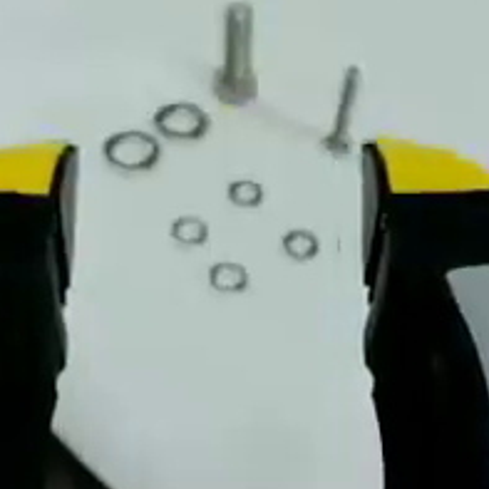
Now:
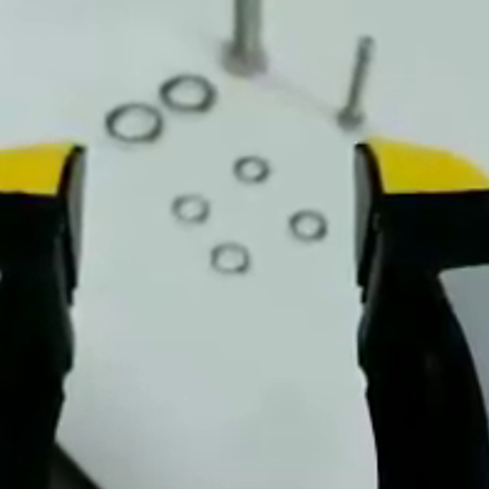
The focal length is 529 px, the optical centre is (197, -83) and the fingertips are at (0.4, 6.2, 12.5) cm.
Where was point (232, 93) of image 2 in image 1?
[224, 120]
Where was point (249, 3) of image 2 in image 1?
[240, 34]
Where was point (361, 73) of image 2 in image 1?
[347, 101]
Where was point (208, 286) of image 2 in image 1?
[206, 303]
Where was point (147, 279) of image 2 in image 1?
[147, 298]
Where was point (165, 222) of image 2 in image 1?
[163, 243]
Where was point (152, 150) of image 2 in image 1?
[150, 176]
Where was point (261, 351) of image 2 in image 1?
[259, 365]
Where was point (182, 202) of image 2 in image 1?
[180, 224]
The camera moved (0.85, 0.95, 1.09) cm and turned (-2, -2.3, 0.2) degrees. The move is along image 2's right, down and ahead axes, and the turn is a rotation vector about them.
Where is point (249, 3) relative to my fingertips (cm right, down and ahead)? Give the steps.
Same point in image 1: (240, 34)
Lens distortion: small
With the camera's turn undone = (240, 34) rotated by (2, 2.3, -0.2) degrees = (261, 15)
Shift in x = 261 − 249 = 12 px
Pixels from centre = 261 − 197 = 64 px
Depth = (focal length × move right − pixels from centre × move ahead) / shift = (529 × 0.85 − 64 × 1.09) / 12 = (449.65 − 69.76) / 12 = 379.89 / 12 = 31.7 cm
Right of the camera = (x − centre x) × depth / focal length = (249 − 197) × 31.7 / 529 = 3.1 cm
Down from the camera = (y − centre y) × depth / focal length = (3 − (-83)) × 31.7 / 529 = 5.2 cm
From the fingertips = (right, down, depth) − fingertips = (3.1, 5.2, 31.7) − (0.4, 6.2, 12.5) = (2.7, -1.0, 19.2) cm
Would closing now pinch that exact spot? no
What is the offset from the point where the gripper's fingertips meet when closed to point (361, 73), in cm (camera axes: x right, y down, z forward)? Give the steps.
Same point in image 1: (347, 101)
Lens distortion: too large to triangulate
Estimated depth ≈ 26.8 cm
Right of the camera ≈ 8.8 cm
Down from the camera ≈ 8.4 cm
From the fingertips = (right, down, depth) − fingertips = (8.8, 8.4, 26.8) − (0.4, 6.2, 12.5) = (8.4, 2.2, 14.3) cm
Would closing now pinch that exact spot? no
